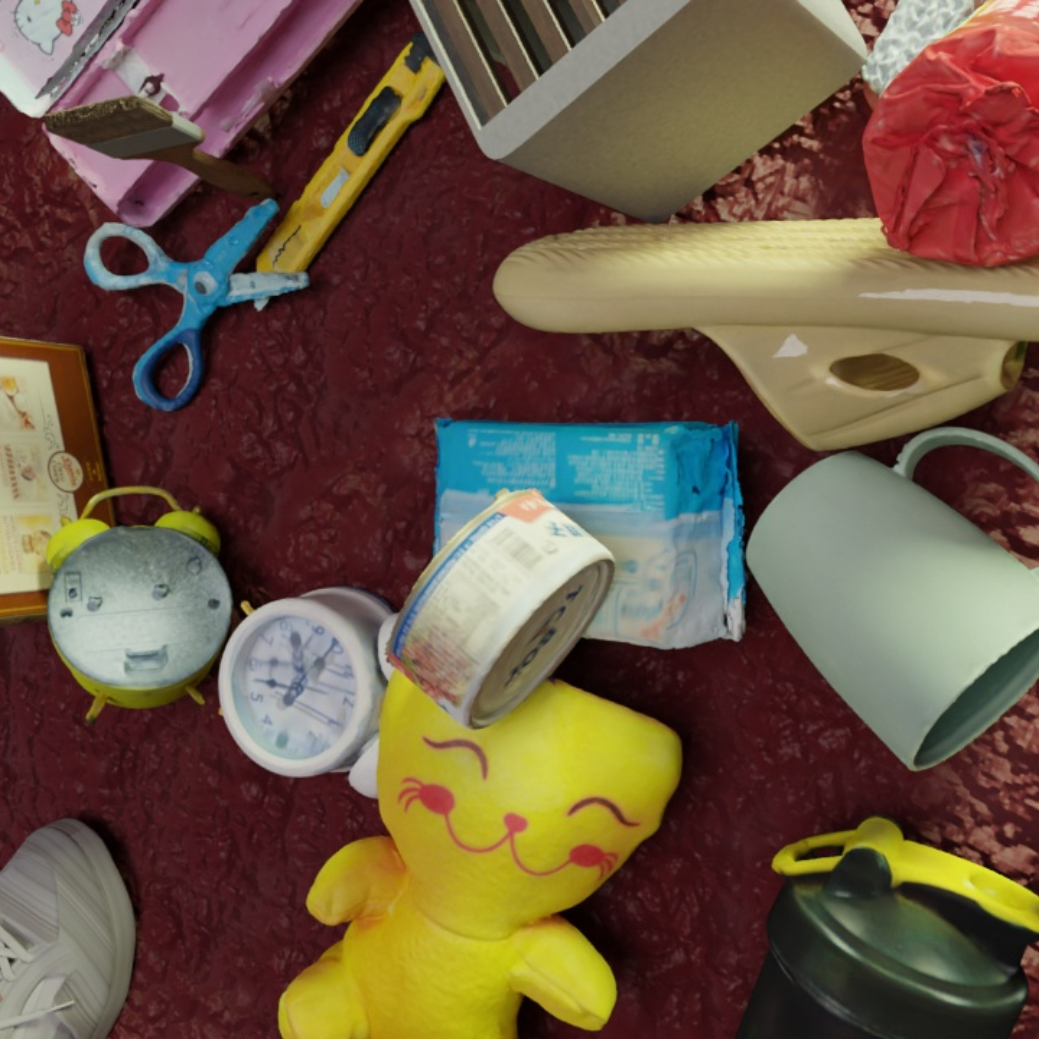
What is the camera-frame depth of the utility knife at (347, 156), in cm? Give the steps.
Opposite edges: (430, 45), (262, 272)
Physical span across the view ≈ 13.6 cm
Span in the image = √((430 − 262)² + (272 − 45)²) = 282 px
Focal length ≈ 1320 px
Distance from the camera = focal length × physical span ÷ span in the image = 1320 × 13.6 ÷ 282 = 63.7 cm
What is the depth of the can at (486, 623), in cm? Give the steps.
Opposite edges: (574, 520), (425, 693)
Physical span across the view ≈ 8.5 cm
Span in the image = √((574 − 425)² + (693 − 520)²) = 228 px
Distance from the camera = focal length × physical span ÷ span in the image = 1320 × 8.5 ÷ 228 = 49.2 cm
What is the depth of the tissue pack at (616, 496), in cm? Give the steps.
Opposite edges: (434, 533), (743, 533)
Physical span across the view ≈ 13.1 cm
Span in the image = 743 − 434 = 309 px
Distance from the camera = focal length × physical span ÷ span in the image = 1320 × 13.1 ÷ 309 = 56.0 cm
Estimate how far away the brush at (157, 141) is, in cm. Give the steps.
Opposite edges: (43, 121), (272, 189)
Physical span across the view ≈ 10.7 cm
Span in the image = √((272 − 43)² + (189 − 121)²) = 239 px
Distance from the camera = focal length × physical span ÷ span in the image = 1320 × 10.7 ÷ 239 = 59.1 cm
